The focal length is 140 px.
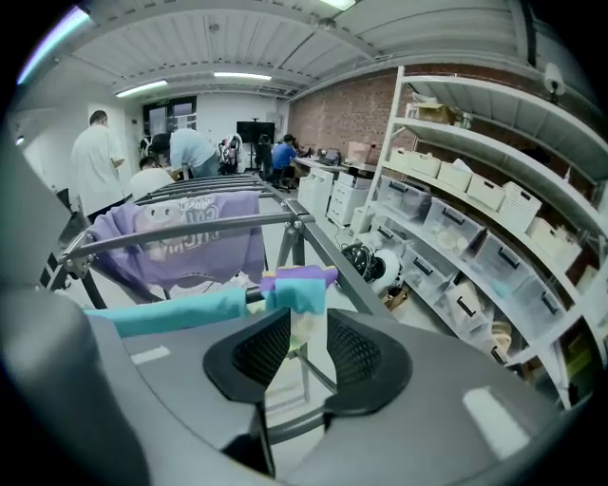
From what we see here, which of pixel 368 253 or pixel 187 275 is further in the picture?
pixel 368 253

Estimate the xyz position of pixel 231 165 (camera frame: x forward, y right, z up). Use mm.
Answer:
(2987, -1795, 1780)

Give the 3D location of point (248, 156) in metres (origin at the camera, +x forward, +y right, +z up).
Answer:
(4.334, -1.989, 2.883)

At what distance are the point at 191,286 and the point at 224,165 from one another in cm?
362.1

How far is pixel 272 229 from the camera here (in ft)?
5.940

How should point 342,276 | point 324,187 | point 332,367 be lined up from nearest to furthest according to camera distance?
point 342,276 < point 332,367 < point 324,187

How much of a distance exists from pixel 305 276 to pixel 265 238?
1568 mm

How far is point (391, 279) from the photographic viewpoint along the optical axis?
0.983 meters

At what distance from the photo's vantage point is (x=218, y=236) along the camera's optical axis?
1.006 feet

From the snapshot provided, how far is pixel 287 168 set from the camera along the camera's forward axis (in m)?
2.682

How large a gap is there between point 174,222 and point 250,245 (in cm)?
18.9

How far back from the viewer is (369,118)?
1714mm

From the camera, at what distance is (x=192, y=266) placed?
29.5cm

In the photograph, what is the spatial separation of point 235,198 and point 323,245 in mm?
240

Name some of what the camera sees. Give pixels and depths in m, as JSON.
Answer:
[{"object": "rack bar", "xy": [189, 228], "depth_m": 0.184}]

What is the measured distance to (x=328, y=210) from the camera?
229.2 cm

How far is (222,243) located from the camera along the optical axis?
317mm

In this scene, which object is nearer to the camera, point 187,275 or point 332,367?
point 187,275
